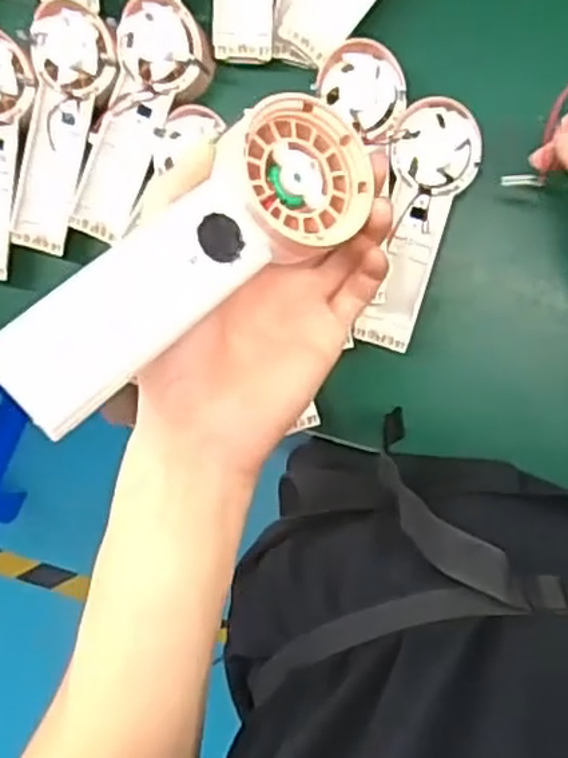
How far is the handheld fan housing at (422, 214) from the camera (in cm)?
58.7
